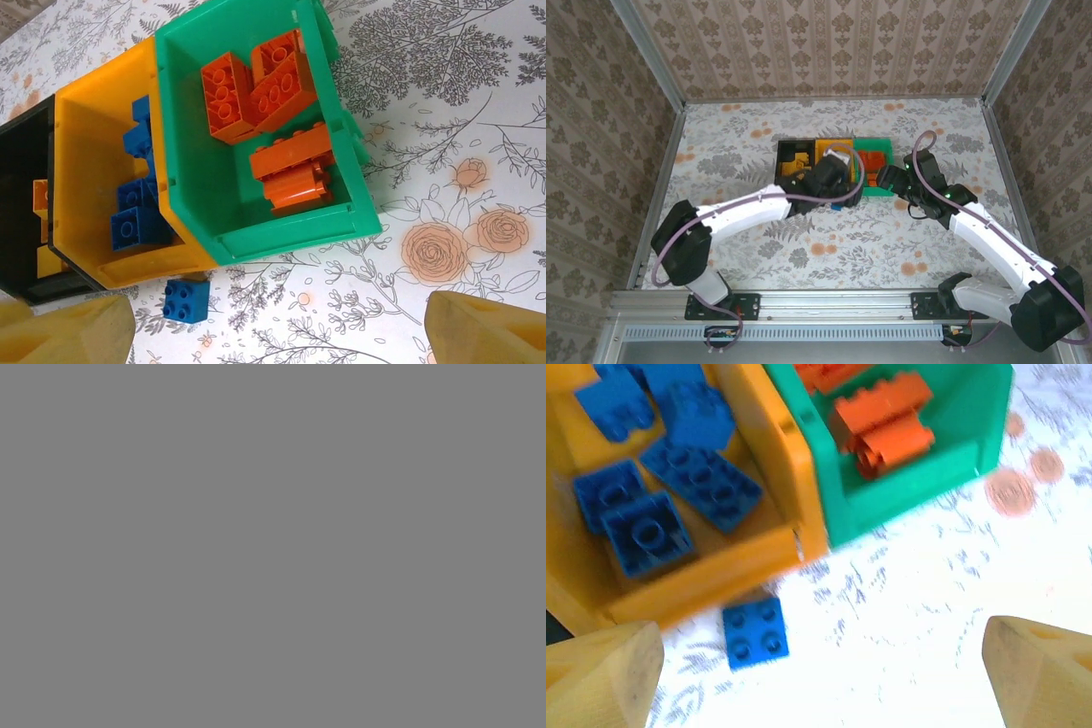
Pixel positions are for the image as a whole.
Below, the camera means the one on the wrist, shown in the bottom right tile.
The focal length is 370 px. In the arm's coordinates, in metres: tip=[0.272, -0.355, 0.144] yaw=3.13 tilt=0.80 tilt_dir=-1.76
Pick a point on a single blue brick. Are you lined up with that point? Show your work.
Single blue brick: pixel (755, 630)
Where the gripper would land if lowered vertically: (784, 630)
Offset right in the image: about -0.015 m
Offset up in the image: about 0.000 m
Image right, in the arm's axes = (cos(yaw), sin(yaw)) = (cos(3.13), sin(3.13)) = (-1.000, 0.012)
Image up, in the arm's axes = (-sin(yaw), cos(yaw)) = (-0.012, -1.000)
Move = offset right * image right + offset up * image up = -0.015 * (-1.000, 0.012) + 0.000 * (-0.012, -1.000) = (0.015, 0.000) m
Goal = tip + move = (0.272, -0.355) + (0.015, 0.000) = (0.287, -0.355) m
Distance to move = sqrt(0.015^2 + 0.000^2) = 0.015 m
Lined up (within 0.02 m)? 0.015 < 0.02, so yes
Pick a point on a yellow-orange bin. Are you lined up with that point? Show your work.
Yellow-orange bin: pixel (763, 393)
Where the gripper would land if lowered vertically: (784, 630)
Offset right in the image: about -0.015 m
Offset up in the image: about 0.102 m
Image right, in the arm's axes = (cos(yaw), sin(yaw)) = (cos(3.13), sin(3.13)) = (-1.000, 0.012)
Image up, in the arm's axes = (-sin(yaw), cos(yaw)) = (-0.012, -1.000)
Move = offset right * image right + offset up * image up = -0.015 * (-1.000, 0.012) + 0.102 * (-0.012, -1.000) = (0.014, -0.102) m
Goal = tip + move = (0.272, -0.355) + (0.014, -0.102) = (0.286, -0.457) m
Distance to move = sqrt(0.014^2 + (-0.102)^2) = 0.103 m
Lined up (within 0.02 m)? 0.103 >= 0.02, so no
